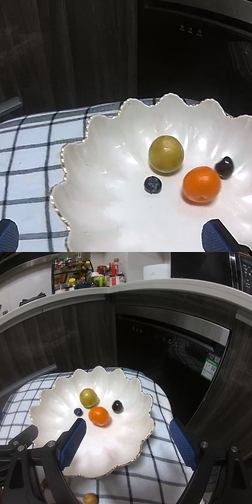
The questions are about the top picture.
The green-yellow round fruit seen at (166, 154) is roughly 4.7cm across.
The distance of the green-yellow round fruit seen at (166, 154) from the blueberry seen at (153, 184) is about 4.1cm.
